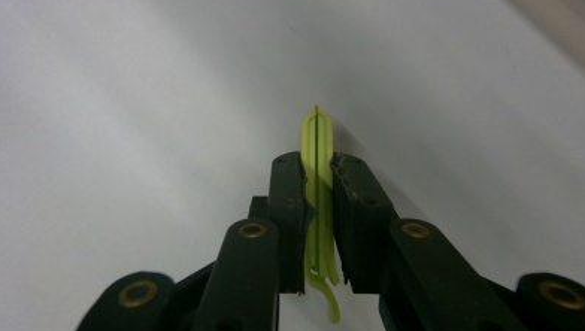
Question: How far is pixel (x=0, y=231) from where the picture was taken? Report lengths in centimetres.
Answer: 12.2 centimetres

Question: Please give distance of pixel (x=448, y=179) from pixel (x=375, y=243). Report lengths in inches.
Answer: 2.8 inches

